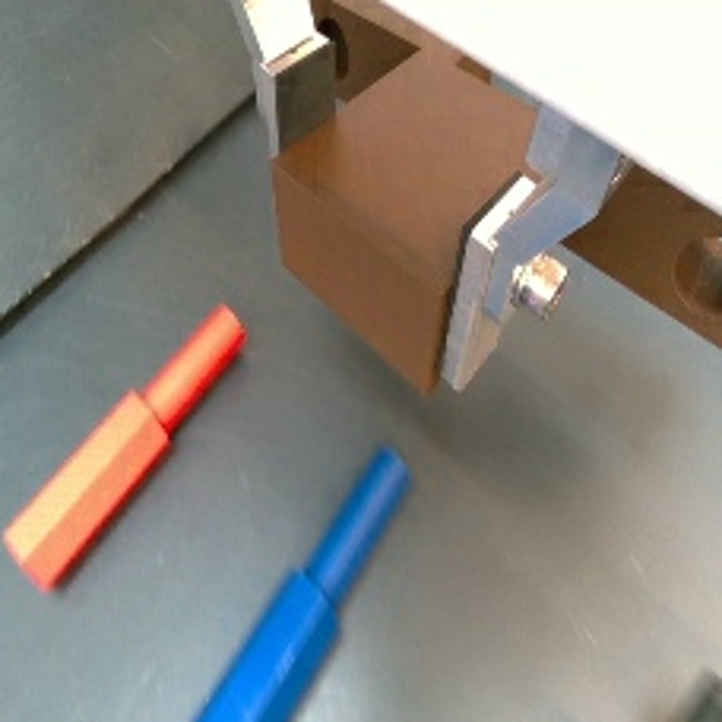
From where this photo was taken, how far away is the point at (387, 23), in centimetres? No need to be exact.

20 cm

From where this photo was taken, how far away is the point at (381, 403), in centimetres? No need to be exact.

21 cm

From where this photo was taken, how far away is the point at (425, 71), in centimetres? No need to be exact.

18 cm

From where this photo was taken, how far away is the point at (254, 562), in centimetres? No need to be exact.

18 cm

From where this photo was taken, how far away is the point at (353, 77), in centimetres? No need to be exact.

23 cm

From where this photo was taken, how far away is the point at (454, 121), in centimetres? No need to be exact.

16 cm

